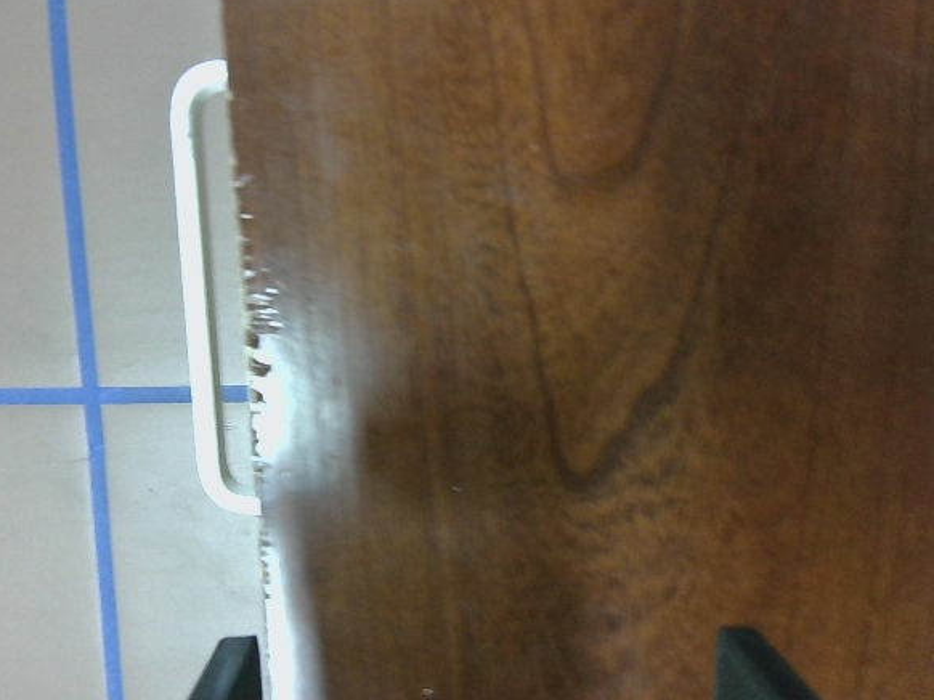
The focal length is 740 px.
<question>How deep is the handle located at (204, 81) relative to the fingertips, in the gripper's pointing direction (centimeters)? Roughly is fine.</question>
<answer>Roughly 13 centimeters.</answer>
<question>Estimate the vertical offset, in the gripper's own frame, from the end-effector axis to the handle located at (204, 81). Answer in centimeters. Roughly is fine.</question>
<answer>Up by 15 centimeters.</answer>
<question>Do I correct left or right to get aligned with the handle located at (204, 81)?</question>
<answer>left</answer>
